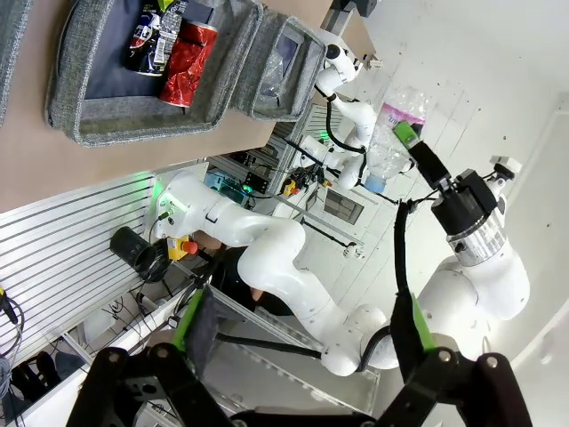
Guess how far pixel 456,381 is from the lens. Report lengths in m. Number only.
0.087

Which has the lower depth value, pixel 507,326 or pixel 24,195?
pixel 24,195

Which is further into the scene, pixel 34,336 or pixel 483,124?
pixel 483,124

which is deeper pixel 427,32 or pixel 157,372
pixel 427,32

